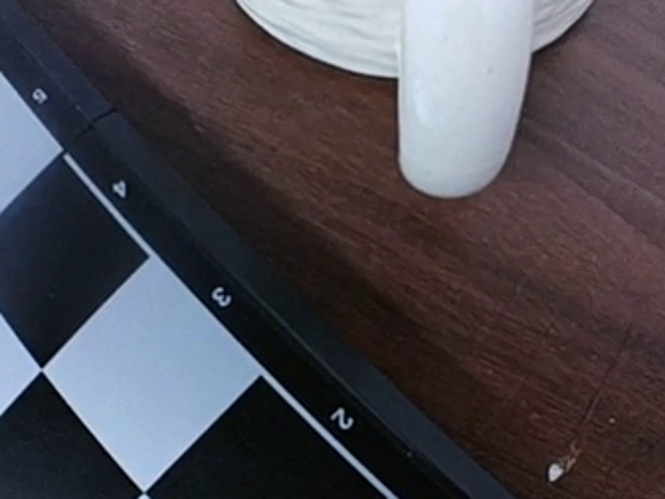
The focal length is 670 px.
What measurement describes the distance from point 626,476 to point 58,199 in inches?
5.15

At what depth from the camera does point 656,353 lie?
13.0cm

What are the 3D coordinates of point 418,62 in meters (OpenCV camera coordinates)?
(0.011, -0.024, 0.084)

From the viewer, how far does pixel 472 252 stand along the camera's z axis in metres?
0.139

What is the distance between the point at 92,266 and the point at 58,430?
0.033 m

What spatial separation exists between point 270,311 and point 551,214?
6.4cm

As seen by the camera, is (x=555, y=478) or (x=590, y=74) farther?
(x=590, y=74)

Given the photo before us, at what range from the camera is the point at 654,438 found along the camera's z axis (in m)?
0.125

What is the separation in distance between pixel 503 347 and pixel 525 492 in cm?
3.0

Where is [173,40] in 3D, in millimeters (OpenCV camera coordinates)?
(-40, -52, 159)

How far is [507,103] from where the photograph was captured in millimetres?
87

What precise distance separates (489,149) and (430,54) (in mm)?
20

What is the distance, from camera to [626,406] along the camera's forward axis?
12.8cm

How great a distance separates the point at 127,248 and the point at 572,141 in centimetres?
9.9

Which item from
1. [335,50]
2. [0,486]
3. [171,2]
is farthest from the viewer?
[171,2]

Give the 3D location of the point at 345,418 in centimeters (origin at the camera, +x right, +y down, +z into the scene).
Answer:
(0.2, 3.0, 11.7)

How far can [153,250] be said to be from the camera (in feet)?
0.419

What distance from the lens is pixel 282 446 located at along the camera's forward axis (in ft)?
0.381

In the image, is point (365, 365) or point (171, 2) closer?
point (365, 365)

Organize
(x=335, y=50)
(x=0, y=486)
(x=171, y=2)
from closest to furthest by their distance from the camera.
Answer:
(x=0, y=486), (x=335, y=50), (x=171, y=2)

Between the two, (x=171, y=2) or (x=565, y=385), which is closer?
(x=565, y=385)

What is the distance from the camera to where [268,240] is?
14.3 centimetres

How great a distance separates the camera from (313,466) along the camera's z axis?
11.5cm
